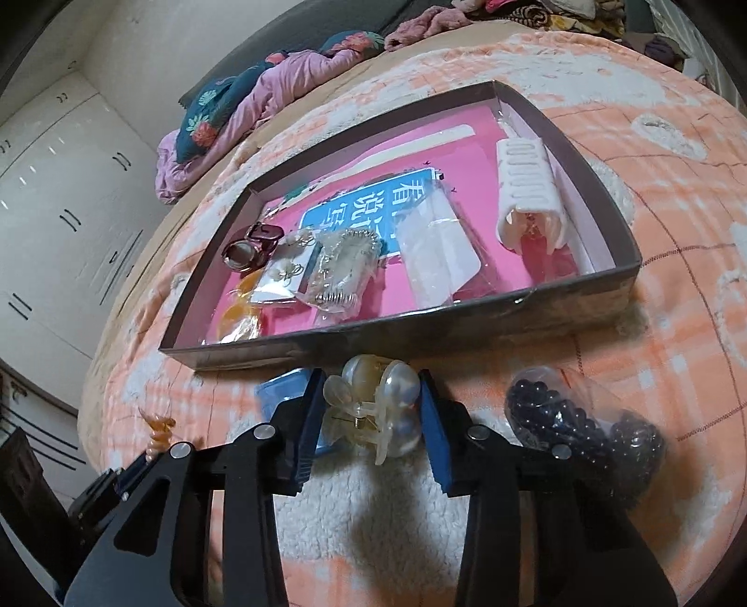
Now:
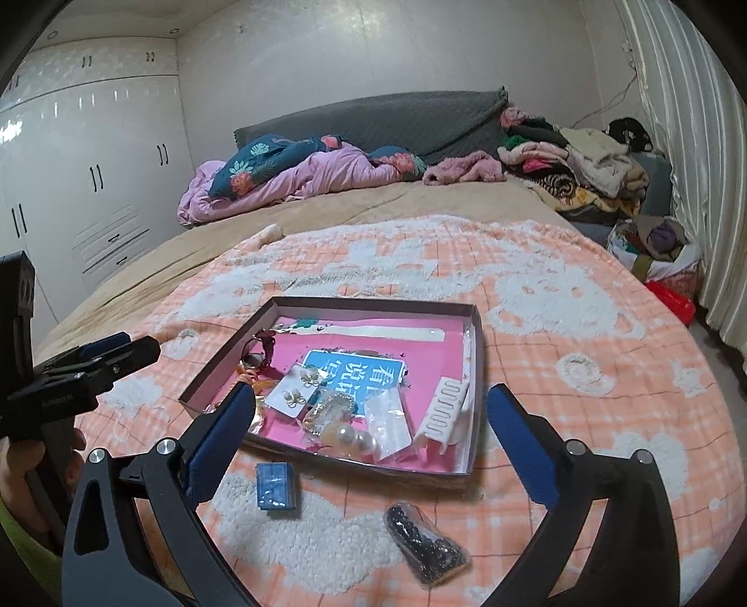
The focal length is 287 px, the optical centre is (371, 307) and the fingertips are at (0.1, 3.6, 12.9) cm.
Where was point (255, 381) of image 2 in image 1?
[243, 279]
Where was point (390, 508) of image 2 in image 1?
[513, 388]
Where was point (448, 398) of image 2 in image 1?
[523, 158]
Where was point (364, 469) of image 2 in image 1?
[433, 323]
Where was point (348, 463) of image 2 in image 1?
[400, 323]
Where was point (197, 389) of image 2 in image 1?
[180, 325]
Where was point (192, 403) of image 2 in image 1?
[178, 344]
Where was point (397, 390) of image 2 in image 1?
[438, 193]
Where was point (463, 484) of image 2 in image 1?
[625, 297]
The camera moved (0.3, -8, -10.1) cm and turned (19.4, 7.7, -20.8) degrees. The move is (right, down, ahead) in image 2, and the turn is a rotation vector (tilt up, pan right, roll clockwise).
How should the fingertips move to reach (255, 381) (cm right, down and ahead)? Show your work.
In image 1: (243, 279)
Lens distortion: too large to triangulate
Depth: about 30.9 cm
Right of the camera: about -13.5 cm
Down from the camera: about 8.7 cm
From the fingertips = (right, down, depth) - fingertips = (-13.5, 8.7, 30.9) - (0.1, 3.6, 12.9) = (-13.6, 5.1, 18.0) cm
Between the fingers? no
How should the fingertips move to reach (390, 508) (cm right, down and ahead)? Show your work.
In image 1: (513, 388)
Lens distortion: too large to triangulate
Depth: about 17.5 cm
Right of the camera: about 1.4 cm
Down from the camera: about 15.0 cm
From the fingertips = (right, down, depth) - fingertips = (1.4, 15.0, 17.5) - (0.1, 3.6, 12.9) = (1.3, 11.4, 4.6) cm
Between the fingers? no
